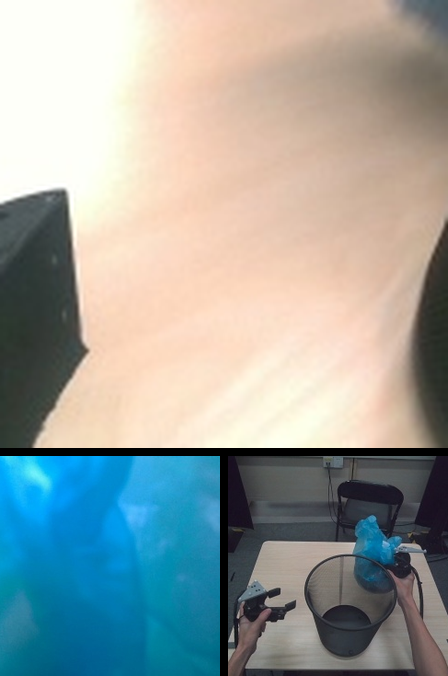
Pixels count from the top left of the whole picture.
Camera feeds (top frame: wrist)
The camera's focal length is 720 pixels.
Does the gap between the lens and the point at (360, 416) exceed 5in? Yes
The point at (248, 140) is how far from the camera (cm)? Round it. Approx. 39cm
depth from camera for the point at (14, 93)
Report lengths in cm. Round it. Approx. 39cm
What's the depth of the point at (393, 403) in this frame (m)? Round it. Approx. 0.28m
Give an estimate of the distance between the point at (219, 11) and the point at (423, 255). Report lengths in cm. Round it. Approx. 24cm
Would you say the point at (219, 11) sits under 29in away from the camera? Yes
